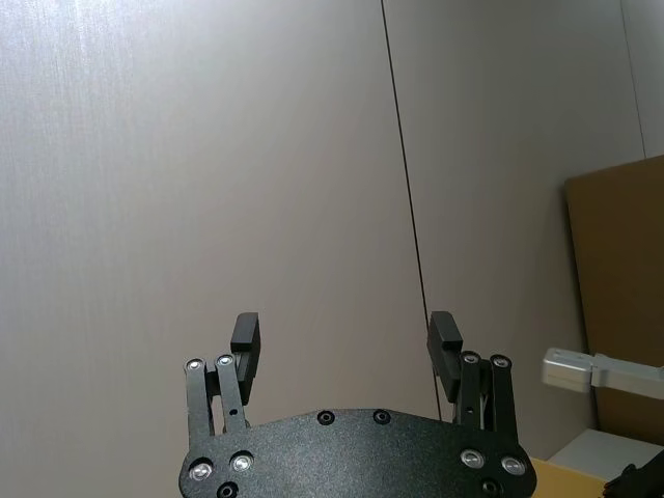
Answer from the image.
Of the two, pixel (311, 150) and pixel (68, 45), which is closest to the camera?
Pixel (68, 45).
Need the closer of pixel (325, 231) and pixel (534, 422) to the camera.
Pixel (325, 231).
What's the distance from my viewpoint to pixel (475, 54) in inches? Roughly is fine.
27 inches.
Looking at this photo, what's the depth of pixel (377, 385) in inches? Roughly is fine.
21 inches.
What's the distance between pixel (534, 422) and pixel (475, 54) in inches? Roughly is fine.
26 inches.
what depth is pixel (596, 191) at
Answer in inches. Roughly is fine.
30 inches.
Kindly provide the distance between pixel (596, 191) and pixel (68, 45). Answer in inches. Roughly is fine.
33 inches.
